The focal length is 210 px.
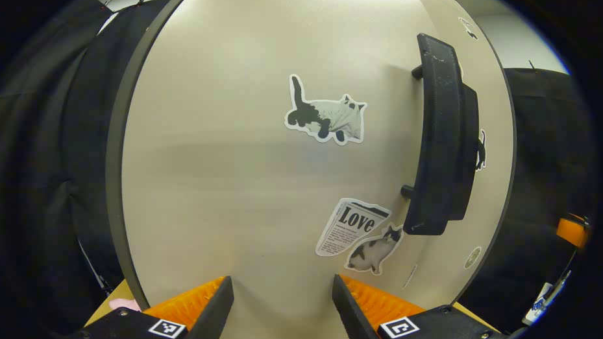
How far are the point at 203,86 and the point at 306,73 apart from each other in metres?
0.068

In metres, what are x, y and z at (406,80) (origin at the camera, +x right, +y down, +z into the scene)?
(0.088, -0.084, 0.141)

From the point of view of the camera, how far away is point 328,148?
13.4 centimetres

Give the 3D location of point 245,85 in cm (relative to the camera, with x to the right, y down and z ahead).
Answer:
(-3.5, -6.2, 11.9)

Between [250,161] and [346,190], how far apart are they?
0.223 ft

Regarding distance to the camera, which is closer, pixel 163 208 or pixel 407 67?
pixel 163 208

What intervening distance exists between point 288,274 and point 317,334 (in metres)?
0.121

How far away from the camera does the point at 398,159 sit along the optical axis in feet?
0.480

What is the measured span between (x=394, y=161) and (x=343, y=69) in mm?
85

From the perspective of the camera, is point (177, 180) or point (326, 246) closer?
point (177, 180)

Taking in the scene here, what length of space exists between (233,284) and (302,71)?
18.5 cm

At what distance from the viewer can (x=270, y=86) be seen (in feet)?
0.401

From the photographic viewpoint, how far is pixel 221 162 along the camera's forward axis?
0.122 meters

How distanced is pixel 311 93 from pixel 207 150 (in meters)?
0.078

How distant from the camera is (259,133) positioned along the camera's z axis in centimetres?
12.5

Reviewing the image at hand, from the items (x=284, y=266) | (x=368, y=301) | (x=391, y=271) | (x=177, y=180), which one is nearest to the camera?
(x=368, y=301)

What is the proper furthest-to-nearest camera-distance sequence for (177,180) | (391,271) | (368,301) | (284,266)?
(391,271) > (284,266) > (177,180) > (368,301)

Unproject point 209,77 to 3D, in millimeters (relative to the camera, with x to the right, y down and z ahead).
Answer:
(-58, -69, 113)

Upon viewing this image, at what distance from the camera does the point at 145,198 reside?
113 millimetres

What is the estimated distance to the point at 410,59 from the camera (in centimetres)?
14.0

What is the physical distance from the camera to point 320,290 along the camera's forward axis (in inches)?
5.84

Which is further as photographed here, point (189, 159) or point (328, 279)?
point (328, 279)

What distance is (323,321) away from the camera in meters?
0.156
